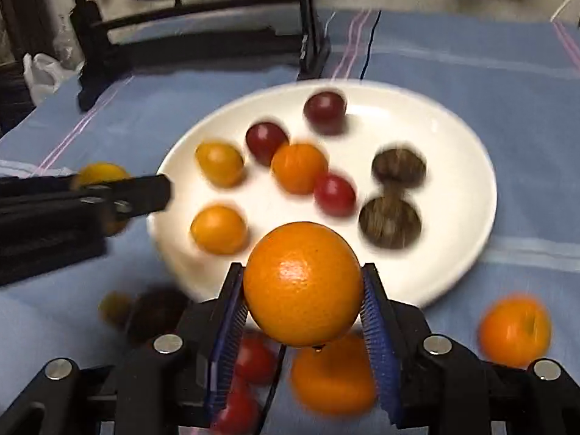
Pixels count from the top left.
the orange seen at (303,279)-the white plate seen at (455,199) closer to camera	the orange
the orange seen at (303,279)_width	0.03 m
